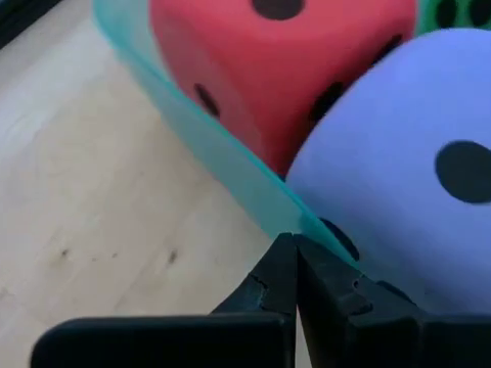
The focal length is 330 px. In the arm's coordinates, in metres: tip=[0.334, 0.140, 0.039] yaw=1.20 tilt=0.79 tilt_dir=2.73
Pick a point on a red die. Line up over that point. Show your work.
Red die: pixel (266, 57)
Spot straight below the gripper: (282, 272)
Offset right in the image ≈ -0.010 m
Offset up in the image ≈ 0.043 m
Image right, in the arm's axes = (cos(yaw), sin(yaw)) = (cos(1.20), sin(1.20)) = (0.362, 0.932)
Image up, in the arm's axes = (-sin(yaw), cos(yaw)) = (-0.932, 0.362)
Move = offset right · image right + offset up · image up = -0.010 · (0.362, 0.932) + 0.043 · (-0.932, 0.362) = (-0.044, 0.006) m
New position = tip + move = (0.334, 0.140) + (-0.044, 0.006) = (0.290, 0.146) m
Distance to move = √((-0.044)² + 0.006²) = 0.044 m
Already lined up (within 0.02 m)? 0.044 ≥ 0.02, so no
